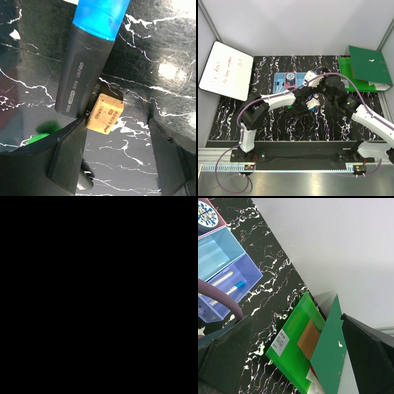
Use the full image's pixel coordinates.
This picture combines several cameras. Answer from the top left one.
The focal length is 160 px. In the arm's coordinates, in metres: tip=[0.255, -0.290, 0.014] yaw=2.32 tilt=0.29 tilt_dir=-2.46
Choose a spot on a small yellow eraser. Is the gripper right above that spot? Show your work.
Small yellow eraser: pixel (104, 113)
Spot straight below the gripper: (119, 118)
Offset right in the image: about -0.012 m
Offset up in the image: about 0.017 m
Image right, in the arm's axes = (cos(yaw), sin(yaw)) = (cos(2.32), sin(2.32)) = (-0.681, 0.732)
Image up, in the arm's axes = (-sin(yaw), cos(yaw)) = (-0.732, -0.681)
Move = offset right * image right + offset up * image up = -0.012 * (-0.681, 0.732) + 0.017 * (-0.732, -0.681) = (-0.004, -0.020) m
New position = tip + move = (0.255, -0.290) + (-0.004, -0.020) = (0.251, -0.310) m
Distance to move = sqrt((-0.004)^2 + (-0.020)^2) = 0.02040 m
Lined up (within 0.02 m)? 0.02040 >= 0.02, so no
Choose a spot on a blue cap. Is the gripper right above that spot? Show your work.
Blue cap: pixel (101, 18)
Spot straight below the gripper: (119, 118)
Offset right in the image: about -0.011 m
Offset up in the image: about 0.087 m
Image right, in the arm's axes = (cos(yaw), sin(yaw)) = (cos(2.32), sin(2.32)) = (-0.681, 0.732)
Image up, in the arm's axes = (-sin(yaw), cos(yaw)) = (-0.732, -0.681)
Move = offset right * image right + offset up * image up = -0.011 * (-0.681, 0.732) + 0.087 * (-0.732, -0.681) = (-0.056, -0.067) m
New position = tip + move = (0.255, -0.290) + (-0.056, -0.067) = (0.199, -0.357) m
Distance to move = sqrt((-0.056)^2 + (-0.067)^2) = 0.087 m
Lined up (within 0.02 m)? 0.087 >= 0.02, so no
